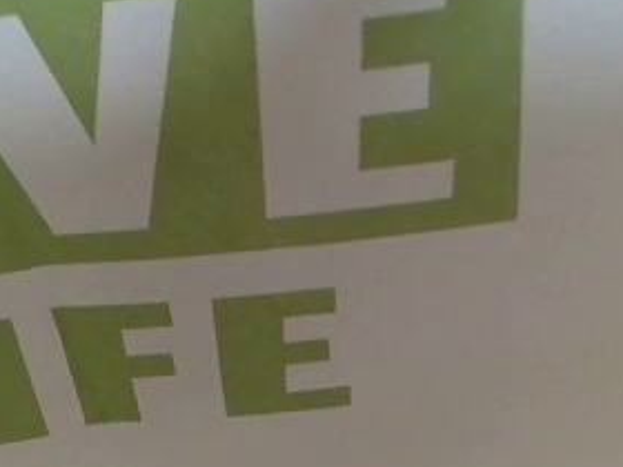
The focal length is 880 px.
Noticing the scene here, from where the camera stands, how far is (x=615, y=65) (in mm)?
59

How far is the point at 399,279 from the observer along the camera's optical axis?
7.1 cm

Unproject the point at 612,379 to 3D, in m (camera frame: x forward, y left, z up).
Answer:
(0.084, -0.029, -0.014)

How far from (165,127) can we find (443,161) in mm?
20

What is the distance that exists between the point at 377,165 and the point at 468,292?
0.02m

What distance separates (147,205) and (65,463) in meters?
0.04

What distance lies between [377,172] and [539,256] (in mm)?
17

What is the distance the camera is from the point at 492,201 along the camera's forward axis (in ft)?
0.22

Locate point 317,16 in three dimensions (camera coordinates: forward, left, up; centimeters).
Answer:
(5.5, 0.0, 1.3)

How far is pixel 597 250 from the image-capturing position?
7.1 cm

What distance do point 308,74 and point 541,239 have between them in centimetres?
2.4

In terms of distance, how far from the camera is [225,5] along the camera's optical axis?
5.4 centimetres

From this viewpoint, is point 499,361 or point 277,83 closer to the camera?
point 277,83

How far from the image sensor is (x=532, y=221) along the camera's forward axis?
0.07 meters

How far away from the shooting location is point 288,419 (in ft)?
0.27

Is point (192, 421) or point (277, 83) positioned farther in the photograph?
point (192, 421)

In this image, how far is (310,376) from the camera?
3.12 inches

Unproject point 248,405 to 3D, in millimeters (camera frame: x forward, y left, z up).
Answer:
(81, 6, -16)

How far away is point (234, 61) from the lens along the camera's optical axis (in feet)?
0.18
